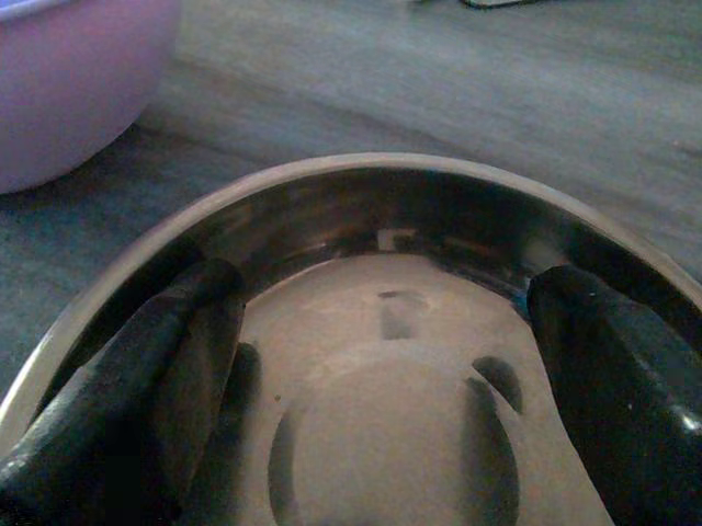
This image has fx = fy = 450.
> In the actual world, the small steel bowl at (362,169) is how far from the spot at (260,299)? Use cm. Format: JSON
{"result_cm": 4.5}
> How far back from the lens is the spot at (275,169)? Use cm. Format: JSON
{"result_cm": 11.9}
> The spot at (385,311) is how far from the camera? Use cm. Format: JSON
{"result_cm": 11.9}
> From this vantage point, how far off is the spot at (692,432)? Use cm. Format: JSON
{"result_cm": 5.3}
